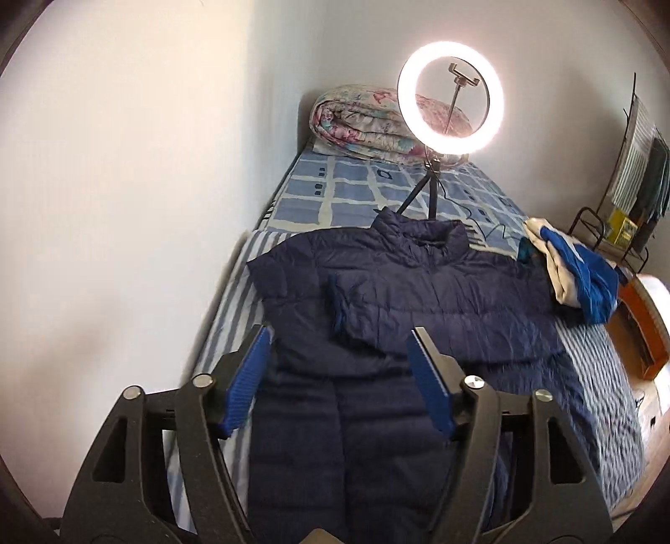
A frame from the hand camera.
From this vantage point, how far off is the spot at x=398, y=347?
Along the camera's viewing axis, the spot at x=398, y=347 is 0.346m out.
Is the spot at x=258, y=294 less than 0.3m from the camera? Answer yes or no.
no
